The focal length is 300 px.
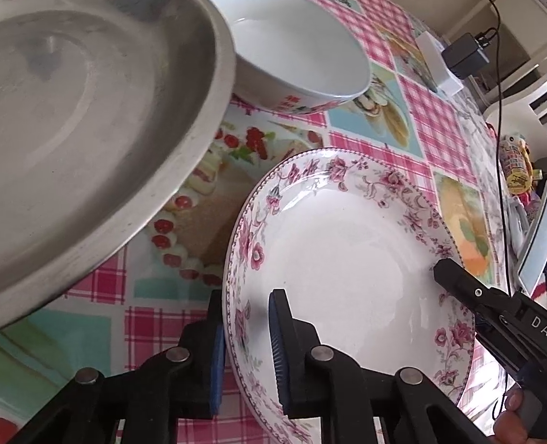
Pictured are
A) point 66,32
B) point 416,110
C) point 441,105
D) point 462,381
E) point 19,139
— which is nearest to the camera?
point 19,139

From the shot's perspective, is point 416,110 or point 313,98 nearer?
point 313,98

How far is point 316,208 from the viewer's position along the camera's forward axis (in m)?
0.17

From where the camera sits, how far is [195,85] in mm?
109

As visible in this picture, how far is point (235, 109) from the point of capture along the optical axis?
17.7cm

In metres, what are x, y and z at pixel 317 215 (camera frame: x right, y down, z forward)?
(0.025, -0.004, 0.167)

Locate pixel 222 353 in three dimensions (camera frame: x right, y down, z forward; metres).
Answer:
(-0.016, 0.043, 0.088)

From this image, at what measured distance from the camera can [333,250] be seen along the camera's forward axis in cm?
16.7

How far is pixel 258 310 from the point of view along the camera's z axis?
0.424 feet

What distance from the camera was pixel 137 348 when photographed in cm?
11.3

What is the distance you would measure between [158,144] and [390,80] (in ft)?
0.92

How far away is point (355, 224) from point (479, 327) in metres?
0.13

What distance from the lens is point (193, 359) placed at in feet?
0.25

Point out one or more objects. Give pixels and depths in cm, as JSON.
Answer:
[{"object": "checked tablecloth", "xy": [380, 18], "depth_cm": 35.9}, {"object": "pale blue bowl", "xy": [294, 37], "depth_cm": 18.3}, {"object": "large steel pan", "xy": [30, 132], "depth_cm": 9.2}]

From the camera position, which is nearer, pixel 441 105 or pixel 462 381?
pixel 462 381

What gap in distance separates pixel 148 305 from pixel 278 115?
14.4 centimetres

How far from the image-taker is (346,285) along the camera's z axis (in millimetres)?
163
